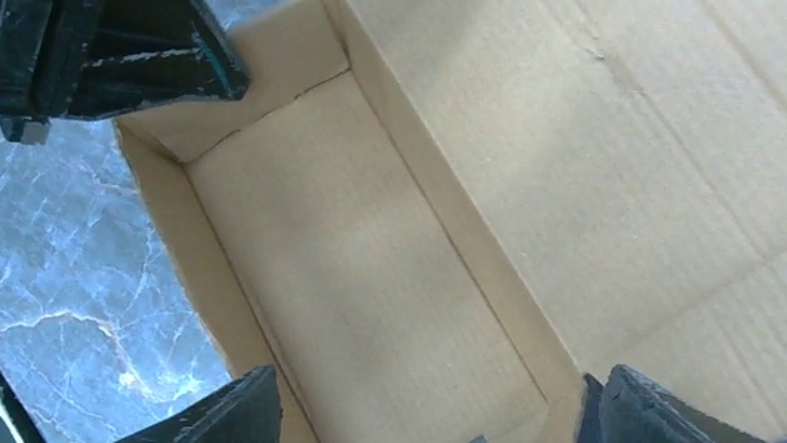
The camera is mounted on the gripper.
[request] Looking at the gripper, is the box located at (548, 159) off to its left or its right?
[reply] Right for the box located at (548, 159).
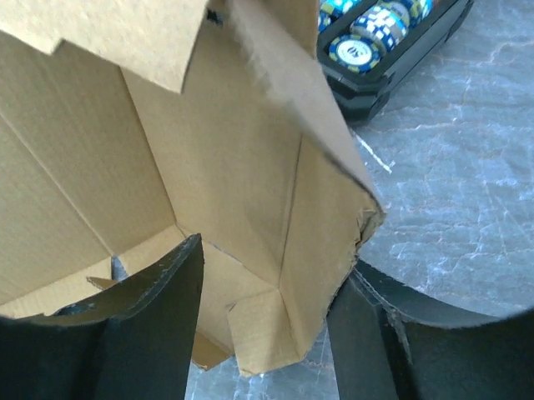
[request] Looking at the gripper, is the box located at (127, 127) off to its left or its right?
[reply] Left for the box located at (127, 127).
